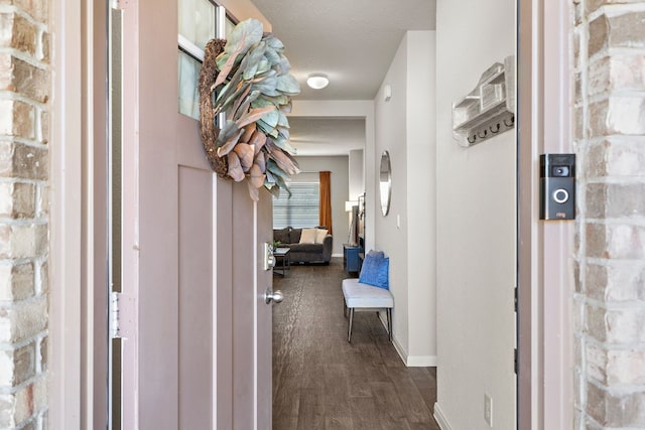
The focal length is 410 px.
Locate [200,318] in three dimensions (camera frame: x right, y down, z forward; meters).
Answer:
(-0.35, 0.30, 1.17)

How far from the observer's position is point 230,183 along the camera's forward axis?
1.36 metres

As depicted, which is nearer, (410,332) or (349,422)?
(349,422)

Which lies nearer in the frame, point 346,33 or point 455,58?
point 455,58

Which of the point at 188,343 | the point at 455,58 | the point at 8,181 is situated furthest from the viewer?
the point at 455,58

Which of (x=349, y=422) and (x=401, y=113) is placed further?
(x=401, y=113)

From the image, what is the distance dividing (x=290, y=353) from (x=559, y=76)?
10.4ft

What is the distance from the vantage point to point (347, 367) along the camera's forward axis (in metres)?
3.25

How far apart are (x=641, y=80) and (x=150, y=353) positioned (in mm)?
1129

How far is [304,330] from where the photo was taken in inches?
165

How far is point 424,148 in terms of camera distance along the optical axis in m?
3.35

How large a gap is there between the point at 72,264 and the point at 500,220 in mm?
1388

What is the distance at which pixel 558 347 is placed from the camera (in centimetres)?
80

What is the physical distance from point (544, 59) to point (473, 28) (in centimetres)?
117

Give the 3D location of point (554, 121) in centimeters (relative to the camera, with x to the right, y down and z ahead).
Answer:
(46, -19, 81)

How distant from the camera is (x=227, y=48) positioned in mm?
1147

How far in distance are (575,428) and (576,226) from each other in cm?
39

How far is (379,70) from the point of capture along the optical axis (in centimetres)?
437

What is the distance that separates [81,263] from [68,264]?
0.03 meters

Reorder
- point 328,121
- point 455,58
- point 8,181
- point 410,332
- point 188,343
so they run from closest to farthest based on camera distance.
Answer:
point 8,181
point 188,343
point 455,58
point 410,332
point 328,121

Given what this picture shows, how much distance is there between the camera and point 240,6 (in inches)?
57.4

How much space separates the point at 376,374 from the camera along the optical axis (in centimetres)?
312

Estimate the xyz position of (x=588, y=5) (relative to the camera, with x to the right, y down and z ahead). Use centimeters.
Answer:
(49, -39, 76)
